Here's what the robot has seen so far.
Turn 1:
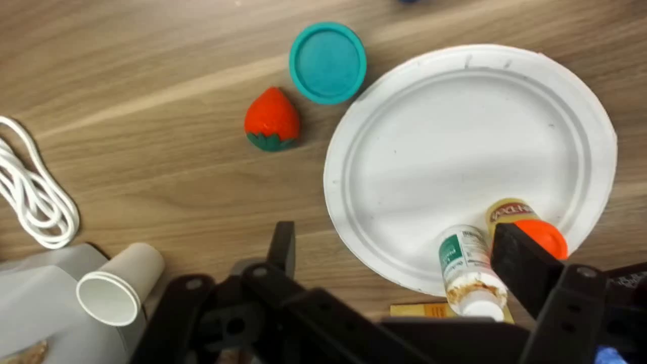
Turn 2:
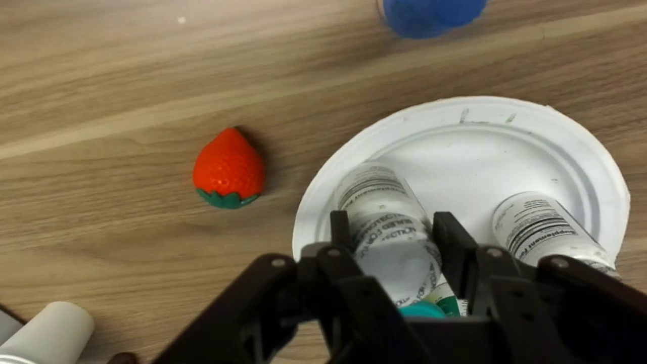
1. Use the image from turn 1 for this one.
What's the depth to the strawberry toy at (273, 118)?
275 millimeters
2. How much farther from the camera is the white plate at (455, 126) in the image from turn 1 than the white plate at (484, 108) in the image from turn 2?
88 millimeters
